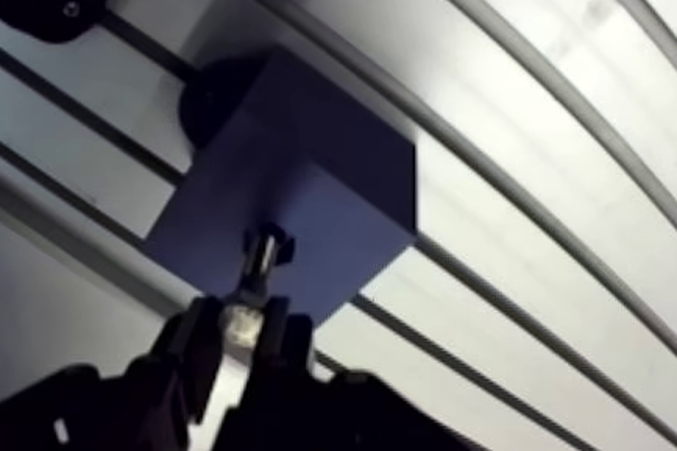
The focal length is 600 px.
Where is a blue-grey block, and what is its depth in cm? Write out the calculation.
Location: (306, 166)
Edges: (206, 145), (381, 268)
Size in the image = sqrt((381 - 206)**2 + (268 - 145)**2) = 214 px
True size ~ 7.4 cm
Distance = focal length * true size / size in the image = 600 * 7.4 / 214 = 20.7 cm
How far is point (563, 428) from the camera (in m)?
0.38
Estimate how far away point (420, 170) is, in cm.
26.6
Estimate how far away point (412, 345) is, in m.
0.33
